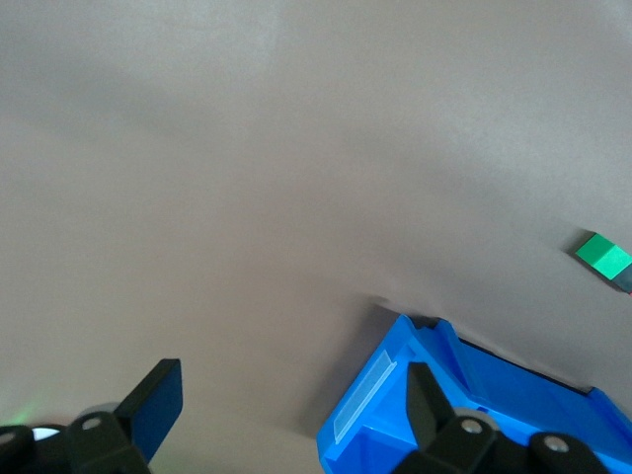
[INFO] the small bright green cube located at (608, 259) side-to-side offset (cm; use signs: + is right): 34.9
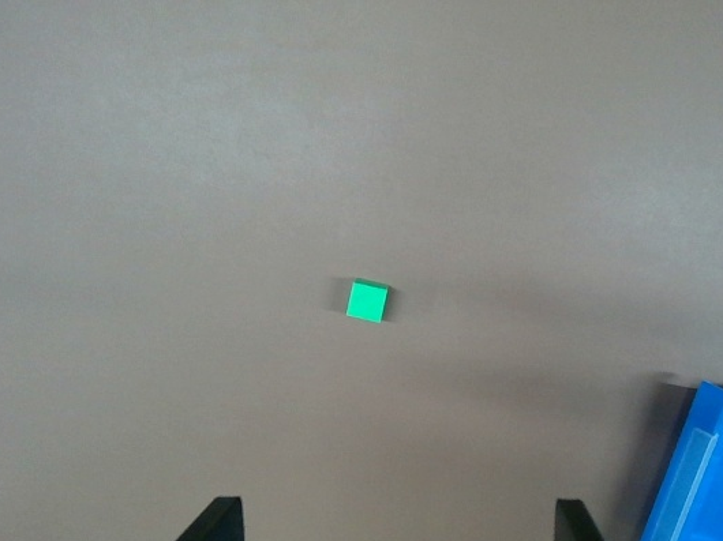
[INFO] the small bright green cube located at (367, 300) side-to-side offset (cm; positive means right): -5.5
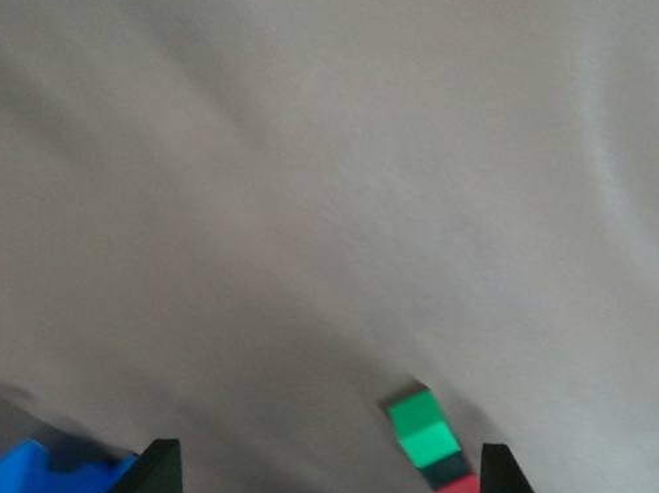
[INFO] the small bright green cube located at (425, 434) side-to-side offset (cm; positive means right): 5.5
